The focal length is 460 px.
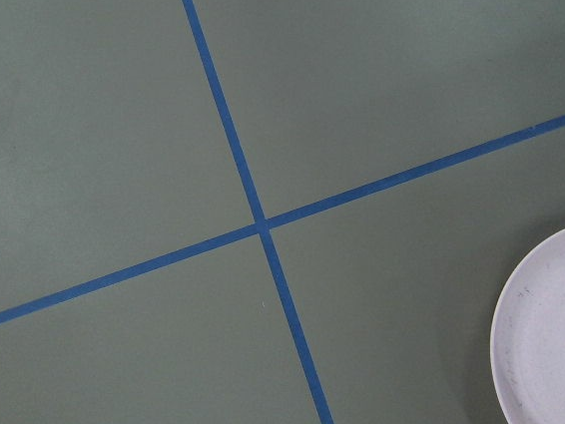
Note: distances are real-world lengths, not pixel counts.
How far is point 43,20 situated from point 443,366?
52.5 cm

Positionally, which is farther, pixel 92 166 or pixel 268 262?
pixel 92 166

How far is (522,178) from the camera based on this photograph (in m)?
0.42

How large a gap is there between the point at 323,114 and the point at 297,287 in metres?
0.17

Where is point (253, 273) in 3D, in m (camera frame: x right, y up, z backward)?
(-0.027, -0.056, -0.424)

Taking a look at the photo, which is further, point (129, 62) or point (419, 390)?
point (129, 62)

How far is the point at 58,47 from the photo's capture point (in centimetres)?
48.4

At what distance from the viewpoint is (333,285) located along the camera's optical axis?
16.38 inches

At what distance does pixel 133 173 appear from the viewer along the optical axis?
0.45 meters

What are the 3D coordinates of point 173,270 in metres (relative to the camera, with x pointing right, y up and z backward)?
(-0.101, -0.054, -0.431)

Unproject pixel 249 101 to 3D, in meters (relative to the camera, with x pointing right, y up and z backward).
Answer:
(-0.033, 0.109, -0.455)

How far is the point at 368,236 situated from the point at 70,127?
12.33 inches

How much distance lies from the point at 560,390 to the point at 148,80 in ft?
1.53

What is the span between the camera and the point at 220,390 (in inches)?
16.08

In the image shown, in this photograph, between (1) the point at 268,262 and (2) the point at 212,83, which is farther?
(2) the point at 212,83

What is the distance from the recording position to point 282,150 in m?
0.44

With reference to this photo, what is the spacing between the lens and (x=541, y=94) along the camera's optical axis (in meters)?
0.43

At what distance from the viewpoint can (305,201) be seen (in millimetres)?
432

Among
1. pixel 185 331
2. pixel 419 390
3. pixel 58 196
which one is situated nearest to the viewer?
pixel 419 390

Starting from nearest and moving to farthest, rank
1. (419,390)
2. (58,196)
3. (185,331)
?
(419,390) < (185,331) < (58,196)

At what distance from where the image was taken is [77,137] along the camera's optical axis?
46.4 centimetres

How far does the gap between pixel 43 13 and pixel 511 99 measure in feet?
1.60

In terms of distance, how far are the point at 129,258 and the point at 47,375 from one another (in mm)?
126
